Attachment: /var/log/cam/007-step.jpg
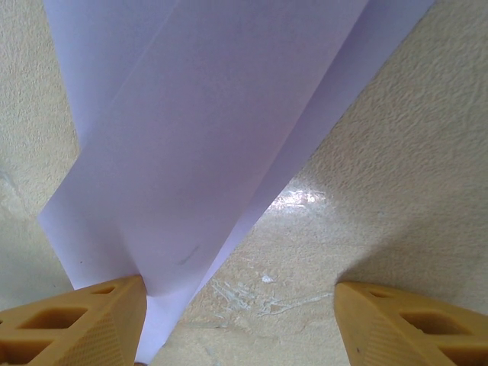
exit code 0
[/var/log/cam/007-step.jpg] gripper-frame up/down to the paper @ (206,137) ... Up: 0.050 meters.
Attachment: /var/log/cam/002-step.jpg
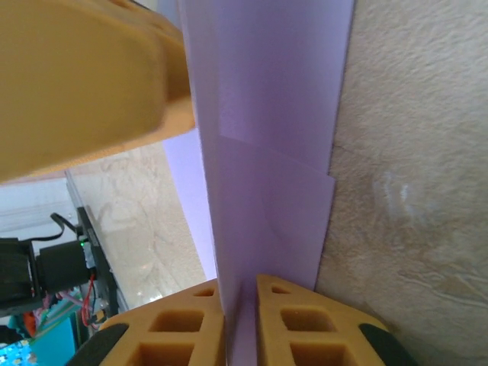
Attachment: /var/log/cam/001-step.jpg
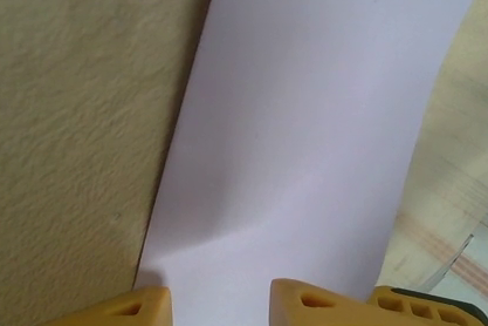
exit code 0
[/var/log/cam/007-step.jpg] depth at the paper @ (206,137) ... 0.069 meters.
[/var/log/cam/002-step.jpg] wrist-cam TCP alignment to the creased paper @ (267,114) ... Right: 0.006 meters, up: 0.052 meters.
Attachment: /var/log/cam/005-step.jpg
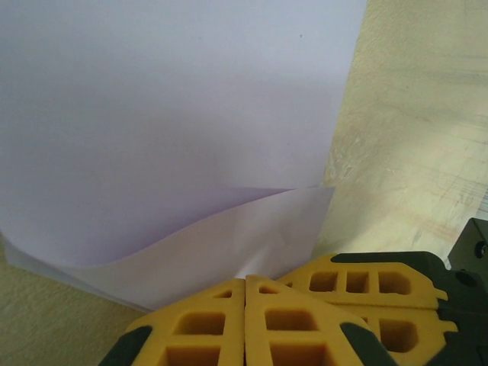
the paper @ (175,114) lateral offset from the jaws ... Left: 0.016 meters.
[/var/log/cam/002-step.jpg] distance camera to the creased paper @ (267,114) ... 0.080 meters.
